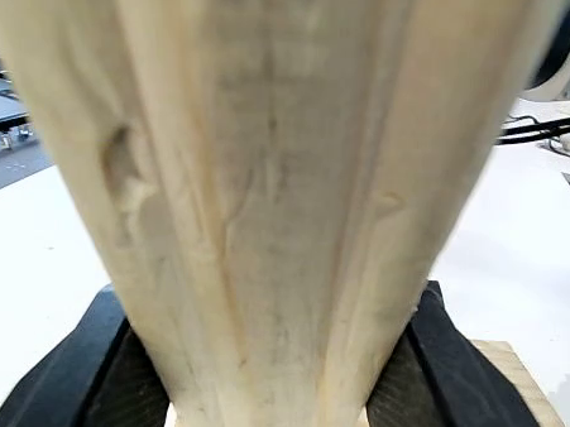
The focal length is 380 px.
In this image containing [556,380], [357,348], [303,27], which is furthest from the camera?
[556,380]

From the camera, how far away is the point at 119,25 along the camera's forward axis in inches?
1.77

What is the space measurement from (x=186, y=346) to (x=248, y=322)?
0.49 inches

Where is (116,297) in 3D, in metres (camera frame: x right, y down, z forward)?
(-0.027, 0.013, 0.060)

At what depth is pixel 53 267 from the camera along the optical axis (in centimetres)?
34.4

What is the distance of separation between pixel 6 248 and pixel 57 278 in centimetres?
7.1

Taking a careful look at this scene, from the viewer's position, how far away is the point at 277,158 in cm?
4.3

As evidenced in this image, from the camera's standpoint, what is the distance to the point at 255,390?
0.064 meters

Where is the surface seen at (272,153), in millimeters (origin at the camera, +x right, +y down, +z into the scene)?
(-1, -7, 43)

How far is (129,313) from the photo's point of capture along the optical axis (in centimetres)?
5.9

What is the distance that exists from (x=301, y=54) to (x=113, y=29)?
2.3cm

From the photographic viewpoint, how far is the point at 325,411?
6.9 cm

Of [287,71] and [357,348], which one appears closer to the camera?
[287,71]

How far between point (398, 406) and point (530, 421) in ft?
0.057

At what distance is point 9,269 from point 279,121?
1.263 feet

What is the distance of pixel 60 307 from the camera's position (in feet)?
0.997

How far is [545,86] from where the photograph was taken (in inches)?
7.97

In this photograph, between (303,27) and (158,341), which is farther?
(158,341)

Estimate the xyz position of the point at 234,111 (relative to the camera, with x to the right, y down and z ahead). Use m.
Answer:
(-0.005, -0.011, 0.041)

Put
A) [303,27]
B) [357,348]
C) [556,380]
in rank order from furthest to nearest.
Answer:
[556,380] → [357,348] → [303,27]

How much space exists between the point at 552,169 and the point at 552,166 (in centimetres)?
1.8

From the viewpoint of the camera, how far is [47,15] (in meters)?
0.052

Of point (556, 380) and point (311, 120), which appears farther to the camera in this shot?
point (556, 380)
